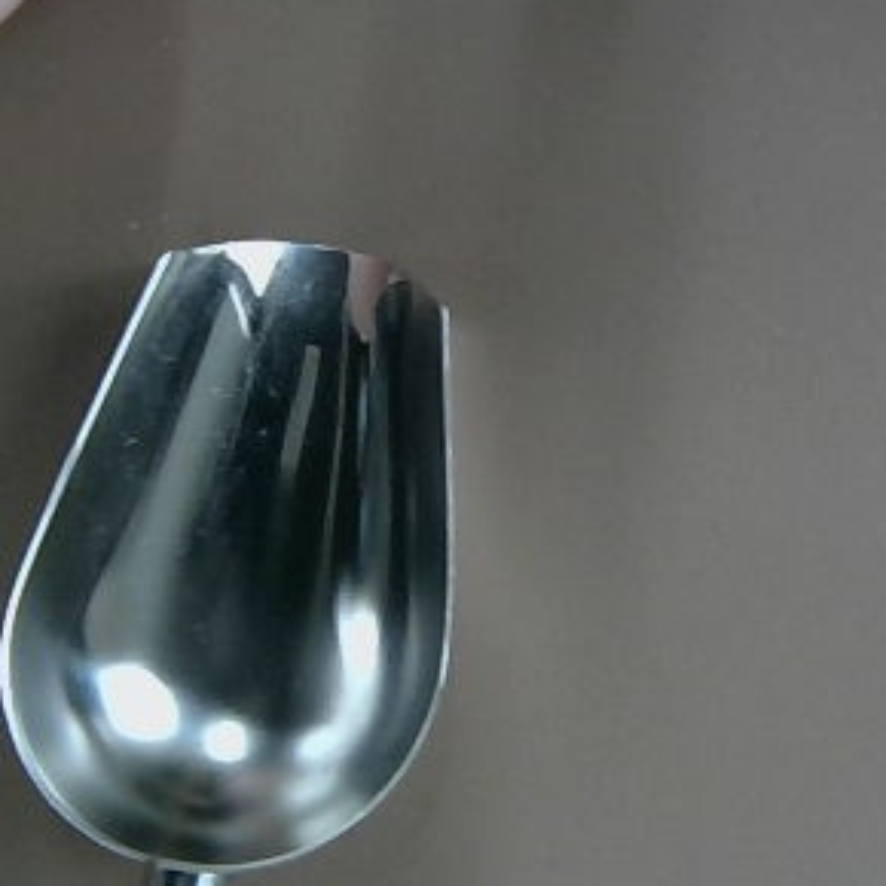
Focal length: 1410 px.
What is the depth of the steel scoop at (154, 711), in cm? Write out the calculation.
Physical size ≈ 9.3 cm
Edge pixels: (4, 711), (432, 711)
Size in pixels = 432 - 4 = 428 px
Depth = focal length × physical size / size in pixels = 1410 × 9.3 / 428 = 30.6 cm
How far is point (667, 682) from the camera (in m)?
0.350
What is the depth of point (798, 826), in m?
0.348
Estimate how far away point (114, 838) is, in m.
0.305
